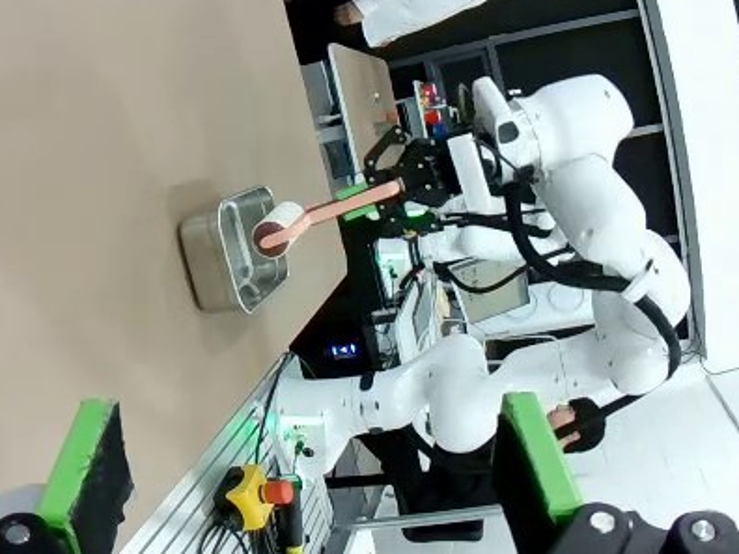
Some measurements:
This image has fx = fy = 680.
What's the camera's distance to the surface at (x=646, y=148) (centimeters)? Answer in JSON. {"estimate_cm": 457.5}
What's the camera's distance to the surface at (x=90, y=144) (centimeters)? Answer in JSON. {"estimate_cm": 56.8}
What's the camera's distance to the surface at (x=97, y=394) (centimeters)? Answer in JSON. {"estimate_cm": 52.5}
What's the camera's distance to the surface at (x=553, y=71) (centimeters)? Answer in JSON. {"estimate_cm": 456.0}
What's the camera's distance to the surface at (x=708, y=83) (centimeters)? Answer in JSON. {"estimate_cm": 417.0}
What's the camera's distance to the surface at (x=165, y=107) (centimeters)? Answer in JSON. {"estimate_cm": 71.5}
